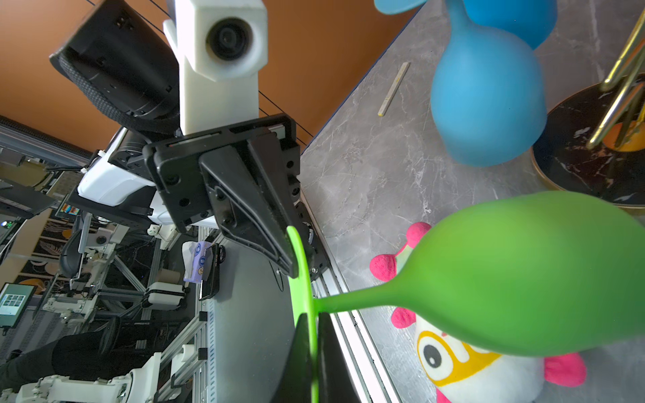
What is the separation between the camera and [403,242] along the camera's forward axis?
38.9 centimetres

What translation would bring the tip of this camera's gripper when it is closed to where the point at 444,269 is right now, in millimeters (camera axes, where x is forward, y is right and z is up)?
(10, 61, 18)

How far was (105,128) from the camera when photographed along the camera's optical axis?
0.550 meters

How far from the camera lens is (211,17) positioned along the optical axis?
9.1cm

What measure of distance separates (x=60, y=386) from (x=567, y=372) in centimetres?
112.1

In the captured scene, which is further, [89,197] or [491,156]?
[89,197]

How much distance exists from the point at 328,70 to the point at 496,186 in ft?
1.650

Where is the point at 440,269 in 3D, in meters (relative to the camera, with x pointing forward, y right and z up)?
(0.106, 0.059, -0.033)

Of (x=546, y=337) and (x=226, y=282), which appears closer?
(x=546, y=337)

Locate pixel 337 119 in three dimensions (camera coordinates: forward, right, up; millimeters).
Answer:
(648, 63, 202)

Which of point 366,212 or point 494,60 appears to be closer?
point 494,60

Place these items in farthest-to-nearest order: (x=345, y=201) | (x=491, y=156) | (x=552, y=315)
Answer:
(x=345, y=201), (x=491, y=156), (x=552, y=315)

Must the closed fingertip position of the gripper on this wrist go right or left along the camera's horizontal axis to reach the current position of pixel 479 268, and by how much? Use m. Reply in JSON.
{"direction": "right", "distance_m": 0.074}

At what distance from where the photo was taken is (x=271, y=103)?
0.650 meters

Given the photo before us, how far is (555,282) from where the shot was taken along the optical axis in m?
0.093

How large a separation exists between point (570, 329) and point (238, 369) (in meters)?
0.646

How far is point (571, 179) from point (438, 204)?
14.9cm

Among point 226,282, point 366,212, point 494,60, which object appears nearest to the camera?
point 494,60

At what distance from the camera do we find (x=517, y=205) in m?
0.112

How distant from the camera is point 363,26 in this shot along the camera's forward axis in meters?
0.603

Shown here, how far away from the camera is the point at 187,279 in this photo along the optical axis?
80.1cm

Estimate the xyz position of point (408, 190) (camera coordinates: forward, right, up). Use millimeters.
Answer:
(417, 173, 8)

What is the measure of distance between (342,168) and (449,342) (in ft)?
1.274

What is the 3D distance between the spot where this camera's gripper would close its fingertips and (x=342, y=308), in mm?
18

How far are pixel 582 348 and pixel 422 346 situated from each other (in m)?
0.190

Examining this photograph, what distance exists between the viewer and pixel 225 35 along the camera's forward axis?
99 mm

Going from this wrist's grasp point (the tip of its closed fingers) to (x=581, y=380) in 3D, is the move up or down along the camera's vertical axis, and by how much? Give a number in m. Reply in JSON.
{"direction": "down", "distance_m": 0.102}
